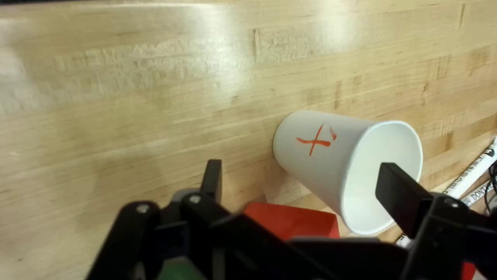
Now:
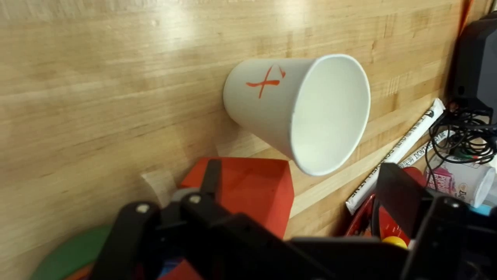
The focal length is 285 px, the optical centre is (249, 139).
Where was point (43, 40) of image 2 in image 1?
[126, 107]
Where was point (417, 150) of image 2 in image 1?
[475, 190]
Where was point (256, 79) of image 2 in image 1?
[307, 136]
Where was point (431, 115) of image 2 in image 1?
[491, 154]
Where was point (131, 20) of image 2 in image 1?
[197, 85]
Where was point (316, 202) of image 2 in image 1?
hidden
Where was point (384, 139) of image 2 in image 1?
[437, 179]
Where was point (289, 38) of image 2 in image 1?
[338, 88]
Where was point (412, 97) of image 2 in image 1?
[468, 136]
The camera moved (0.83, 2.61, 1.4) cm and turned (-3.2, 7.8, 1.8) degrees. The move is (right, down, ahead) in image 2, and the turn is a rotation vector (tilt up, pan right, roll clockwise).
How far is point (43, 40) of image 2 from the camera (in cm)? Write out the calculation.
Same point in image 1: (126, 107)
Lens distortion: small
Corrected for the turn = (126, 107) rotated by (3.2, -7.8, -1.8) degrees = (74, 93)
Shift in y = 93 - 40 = 53 px
Pixels from centre = 93 - 139 = -46 px
Depth = (focal length * move down - pixels from centre * move ahead) / shift = (285 * 2.61 - (-46) * 1.4) / 53 = (743.85 - (-64.4)) / 53 = 808.25 / 53 = 15.2 cm
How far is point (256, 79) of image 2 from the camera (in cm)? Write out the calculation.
Same point in image 1: (307, 136)
Lens distortion: small
Corrected for the turn = (307, 136) rotated by (3.2, -7.8, -1.8) degrees = (267, 119)
Shift in y = 119 - 79 = 40 px
Pixels from centre = 119 - 139 = -20 px
Depth = (focal length * move down - pixels from centre * move ahead) / shift = (285 * 2.61 - (-20) * 1.4) / 40 = (743.85 - (-28)) / 40 = 771.85 / 40 = 19.3 cm
